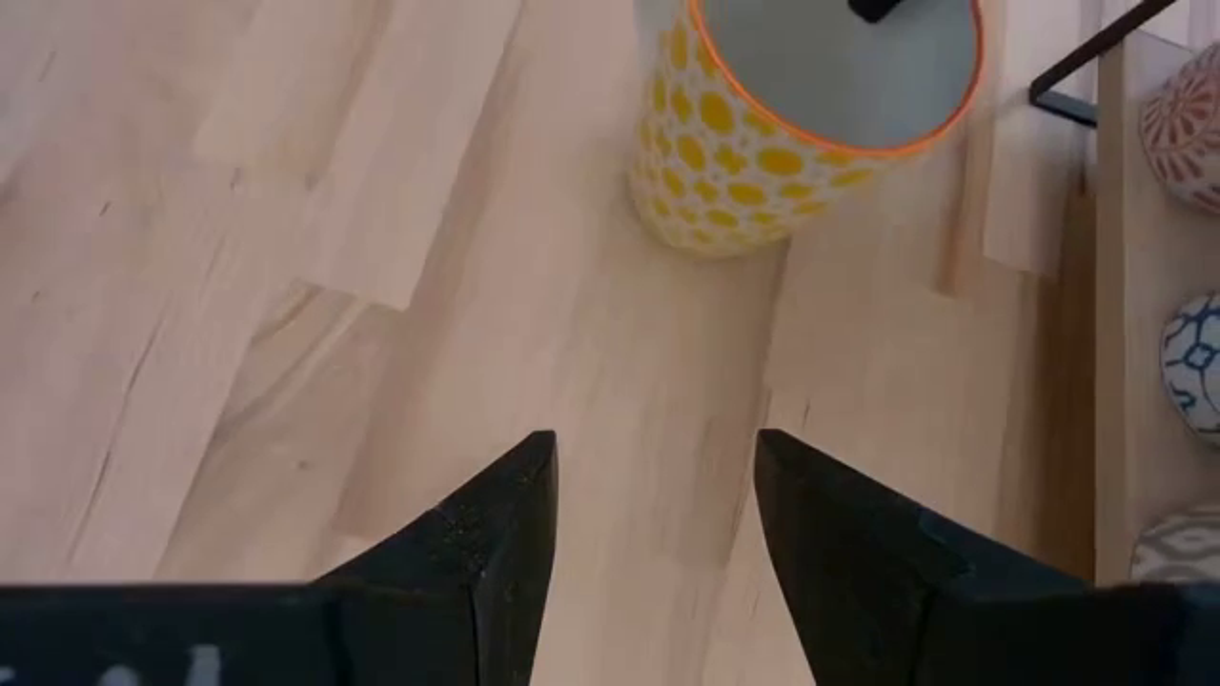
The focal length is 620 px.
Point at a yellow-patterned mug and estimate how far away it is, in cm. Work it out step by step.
Pixel: (803, 94)
Edge pixels: (639, 128), (948, 128)
Apparent size = 948 − 639 = 309 px
Physical size ≈ 9.2 cm
Distance = focal length × physical size / apparent size = 620 × 9.2 / 309 = 18.5 cm
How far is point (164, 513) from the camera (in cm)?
19.2
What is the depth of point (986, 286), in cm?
27.7
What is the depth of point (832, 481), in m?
0.082
